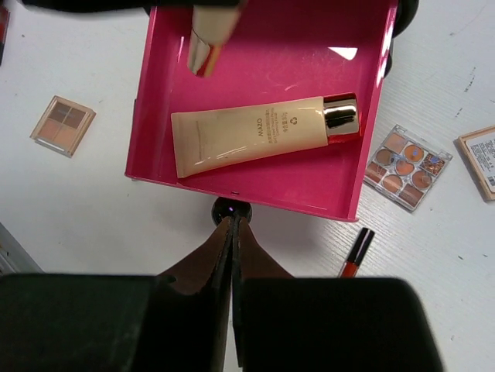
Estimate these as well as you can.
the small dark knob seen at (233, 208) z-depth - 21.9 centimeters
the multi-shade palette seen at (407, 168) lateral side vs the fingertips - right
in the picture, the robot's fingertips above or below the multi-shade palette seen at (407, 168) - below
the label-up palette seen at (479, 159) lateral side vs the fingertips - right
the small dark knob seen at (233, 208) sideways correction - 0.5 centimeters left
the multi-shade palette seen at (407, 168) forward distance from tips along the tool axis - 13.7 centimeters
